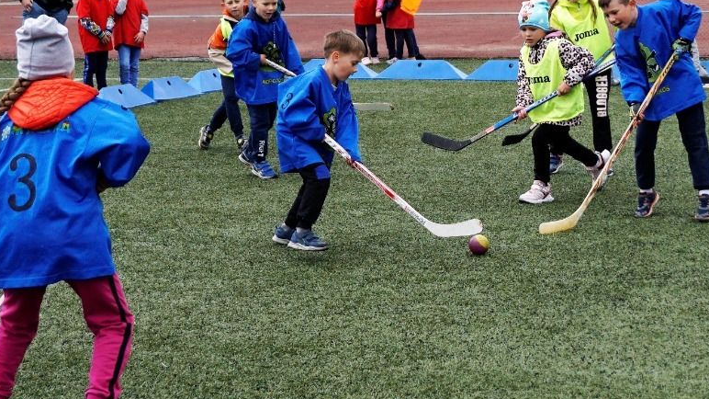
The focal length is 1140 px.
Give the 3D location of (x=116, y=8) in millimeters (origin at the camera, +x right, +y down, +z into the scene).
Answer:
(-2640, -2116, 12772)

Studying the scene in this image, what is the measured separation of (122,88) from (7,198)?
29.8ft

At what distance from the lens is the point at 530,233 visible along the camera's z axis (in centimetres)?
722

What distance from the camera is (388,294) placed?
610cm

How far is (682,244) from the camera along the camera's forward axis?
22.3 feet

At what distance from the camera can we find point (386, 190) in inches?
261

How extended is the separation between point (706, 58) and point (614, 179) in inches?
276

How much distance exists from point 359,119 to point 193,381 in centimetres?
672

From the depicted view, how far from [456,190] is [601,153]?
1.12 m

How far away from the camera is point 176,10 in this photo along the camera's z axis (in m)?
25.5

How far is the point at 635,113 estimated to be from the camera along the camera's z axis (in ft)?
24.5

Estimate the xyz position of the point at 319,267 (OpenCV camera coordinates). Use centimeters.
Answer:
(-20, 40, 669)

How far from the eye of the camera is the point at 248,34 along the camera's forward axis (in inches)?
343

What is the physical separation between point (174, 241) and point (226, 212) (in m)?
0.79

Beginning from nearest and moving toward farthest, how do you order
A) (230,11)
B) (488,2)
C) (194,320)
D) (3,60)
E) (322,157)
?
(194,320) → (322,157) → (230,11) → (3,60) → (488,2)

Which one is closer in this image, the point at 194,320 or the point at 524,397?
the point at 524,397

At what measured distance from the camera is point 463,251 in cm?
686

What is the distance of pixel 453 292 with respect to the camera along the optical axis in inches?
239

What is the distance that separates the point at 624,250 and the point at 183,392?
298 cm

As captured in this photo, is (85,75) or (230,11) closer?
(230,11)

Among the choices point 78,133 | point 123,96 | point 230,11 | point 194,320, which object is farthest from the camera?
point 123,96

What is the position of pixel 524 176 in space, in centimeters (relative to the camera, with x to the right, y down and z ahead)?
(134, -18, 893)

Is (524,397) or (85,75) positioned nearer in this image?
(524,397)
